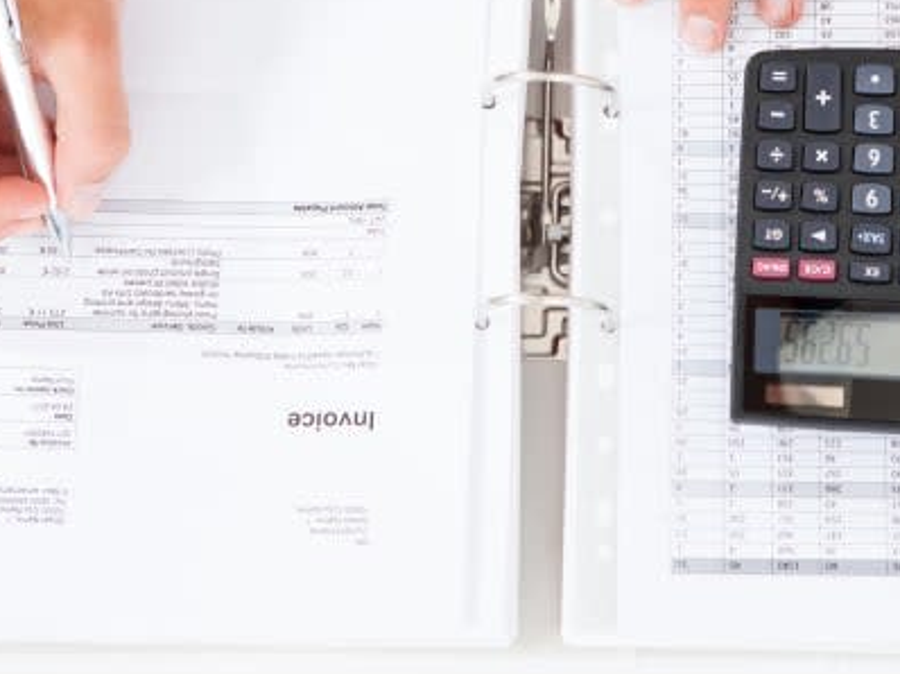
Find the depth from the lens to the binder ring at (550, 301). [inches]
27.9 in.
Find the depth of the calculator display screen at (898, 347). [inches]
27.7 in.
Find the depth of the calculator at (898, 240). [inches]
27.8 in.
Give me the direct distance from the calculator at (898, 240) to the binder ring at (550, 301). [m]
0.123 m.
